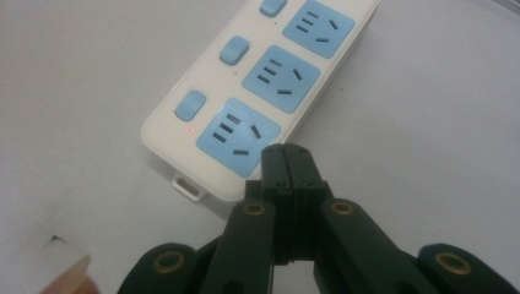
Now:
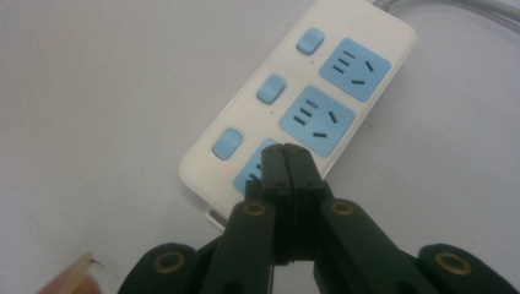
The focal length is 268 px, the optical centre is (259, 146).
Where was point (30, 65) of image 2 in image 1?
out of view
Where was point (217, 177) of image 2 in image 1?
[180, 138]
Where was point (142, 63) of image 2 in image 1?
[108, 38]
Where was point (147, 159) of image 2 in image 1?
[113, 132]
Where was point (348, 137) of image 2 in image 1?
[314, 93]
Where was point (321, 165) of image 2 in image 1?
[288, 122]
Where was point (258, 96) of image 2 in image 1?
[221, 57]
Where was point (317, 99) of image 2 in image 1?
[281, 58]
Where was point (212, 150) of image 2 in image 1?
[175, 111]
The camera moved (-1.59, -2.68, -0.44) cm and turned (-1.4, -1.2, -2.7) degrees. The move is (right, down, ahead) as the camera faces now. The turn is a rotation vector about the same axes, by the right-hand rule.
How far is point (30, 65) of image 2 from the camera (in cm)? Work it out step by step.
Same point in image 1: out of view, so can't triangulate
Depth ≈ 20.0 cm
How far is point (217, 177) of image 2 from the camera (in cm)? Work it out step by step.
Same point in image 1: (180, 138)
Lens distortion: small
With the camera's turn undone = (180, 138) rotated by (1.4, 1.2, 2.7) degrees = (187, 128)
Shift in y = 128 - 177 = -49 px
Pixels from centre = 128 - 146 = -18 px
Depth = (focal length × move down - pixels from centre × move ahead) / shift = (268 × (-2.68) - (-18) × (-0.44)) / (-49) = (-718.24 - 7.92) / (-49) = -726.16 / (-49) = 14.8 cm
